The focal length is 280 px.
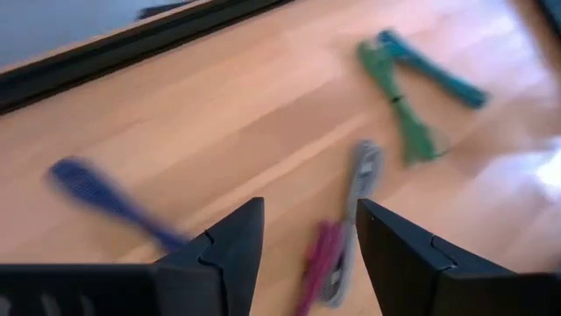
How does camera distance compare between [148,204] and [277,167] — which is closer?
[148,204]

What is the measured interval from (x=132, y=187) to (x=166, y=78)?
105 mm

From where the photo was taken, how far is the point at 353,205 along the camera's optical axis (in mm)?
289

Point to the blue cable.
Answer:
[106, 201]

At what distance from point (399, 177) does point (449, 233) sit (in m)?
0.089

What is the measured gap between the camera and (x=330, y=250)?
0.865 feet

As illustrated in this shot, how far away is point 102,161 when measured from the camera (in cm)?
24.0

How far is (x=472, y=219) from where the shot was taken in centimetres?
33.8

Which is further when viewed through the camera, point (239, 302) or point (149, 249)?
point (149, 249)

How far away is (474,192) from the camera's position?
34.6 cm

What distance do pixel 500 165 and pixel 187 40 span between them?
408mm

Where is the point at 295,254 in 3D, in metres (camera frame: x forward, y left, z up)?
(0.272, -0.012, -0.090)

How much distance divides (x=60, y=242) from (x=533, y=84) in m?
0.600

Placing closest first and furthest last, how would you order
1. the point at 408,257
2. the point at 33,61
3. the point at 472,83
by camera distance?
1. the point at 408,257
2. the point at 33,61
3. the point at 472,83

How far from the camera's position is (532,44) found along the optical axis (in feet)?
1.396

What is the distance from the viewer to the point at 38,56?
0.758 ft

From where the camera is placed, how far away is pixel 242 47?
0.294m

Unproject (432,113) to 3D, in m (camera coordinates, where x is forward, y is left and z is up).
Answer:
(0.349, -0.185, 0.058)
